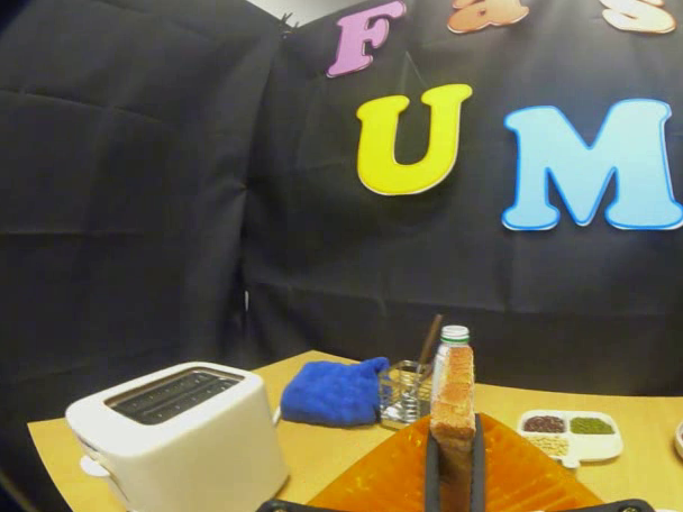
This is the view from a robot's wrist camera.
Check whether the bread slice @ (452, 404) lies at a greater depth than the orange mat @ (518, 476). Yes.
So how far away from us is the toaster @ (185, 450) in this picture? 233 mm.
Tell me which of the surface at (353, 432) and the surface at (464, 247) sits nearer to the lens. The surface at (353, 432), by the look of it.
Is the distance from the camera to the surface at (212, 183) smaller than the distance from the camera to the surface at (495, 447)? No.
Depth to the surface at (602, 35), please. I'd estimate 527 mm.
